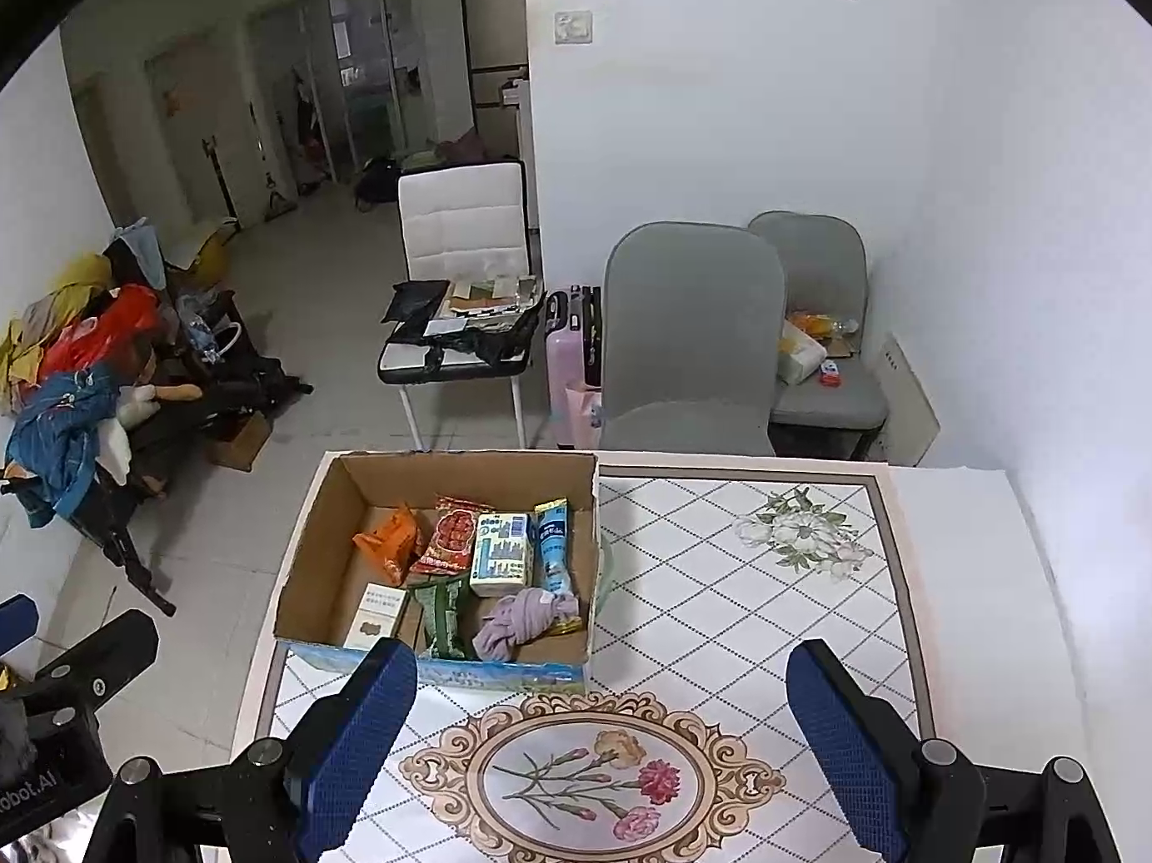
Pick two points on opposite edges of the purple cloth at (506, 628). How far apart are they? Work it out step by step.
True size ~ 10.8 cm
Endpoints: (475, 649), (559, 594)
Size in the image = sqrt((559 - 475)**2 + (649 - 594)**2) = 100 px
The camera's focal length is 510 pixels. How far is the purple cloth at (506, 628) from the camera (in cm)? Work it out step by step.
Depth = focal length * true size / size in the image = 510 * 10.8 / 100 = 55.1 cm
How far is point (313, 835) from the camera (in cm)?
6.1
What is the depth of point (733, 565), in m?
0.62
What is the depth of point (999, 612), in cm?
56.2
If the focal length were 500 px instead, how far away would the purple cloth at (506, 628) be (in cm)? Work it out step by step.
Depth = focal length * true size / size in the image = 500 * 10.8 / 100 = 54.0 cm
